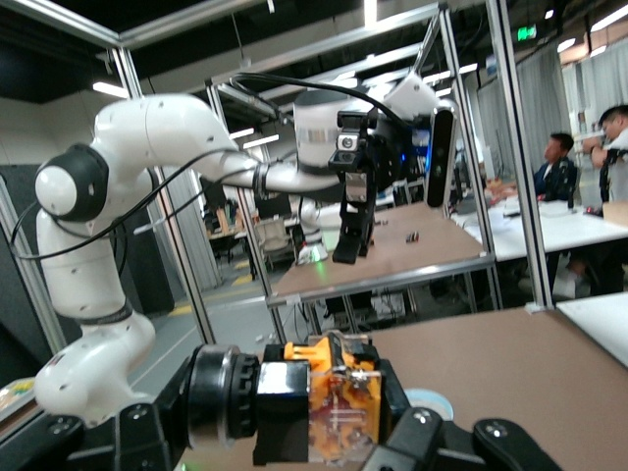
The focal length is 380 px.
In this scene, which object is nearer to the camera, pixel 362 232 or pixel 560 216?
pixel 362 232

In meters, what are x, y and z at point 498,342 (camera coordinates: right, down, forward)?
(0.512, 0.297, 1.058)

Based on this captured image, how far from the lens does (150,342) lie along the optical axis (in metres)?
0.78

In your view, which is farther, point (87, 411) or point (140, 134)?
point (87, 411)

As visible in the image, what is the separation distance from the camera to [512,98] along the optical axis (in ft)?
3.53

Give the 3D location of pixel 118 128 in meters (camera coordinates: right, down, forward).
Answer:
(-0.294, -0.162, 0.558)

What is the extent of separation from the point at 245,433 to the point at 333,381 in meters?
0.03

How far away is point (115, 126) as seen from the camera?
55.9 centimetres

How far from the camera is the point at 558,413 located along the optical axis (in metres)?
0.76

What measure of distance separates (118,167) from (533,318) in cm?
117.4

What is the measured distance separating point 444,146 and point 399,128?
0.05m

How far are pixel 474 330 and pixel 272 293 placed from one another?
48.46 inches

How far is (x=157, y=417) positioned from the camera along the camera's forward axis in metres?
0.11

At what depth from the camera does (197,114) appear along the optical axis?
0.56m

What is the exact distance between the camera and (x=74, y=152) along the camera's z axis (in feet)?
1.80

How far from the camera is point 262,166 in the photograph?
0.54m

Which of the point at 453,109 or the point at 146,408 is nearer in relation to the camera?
the point at 146,408
